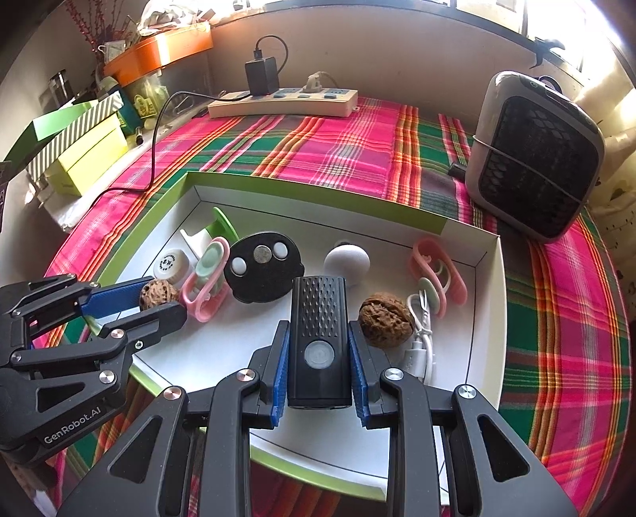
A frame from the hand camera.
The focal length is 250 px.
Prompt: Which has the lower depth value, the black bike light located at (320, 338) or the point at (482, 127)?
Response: Closer: the black bike light located at (320, 338)

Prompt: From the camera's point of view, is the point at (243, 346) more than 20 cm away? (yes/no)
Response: no

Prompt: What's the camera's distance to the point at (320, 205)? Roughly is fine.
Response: The camera is 16 cm from the point at (320, 205).

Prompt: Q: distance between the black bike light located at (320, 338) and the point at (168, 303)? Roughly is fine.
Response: Looks like 9 cm.

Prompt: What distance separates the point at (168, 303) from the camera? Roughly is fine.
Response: Around 12 cm.

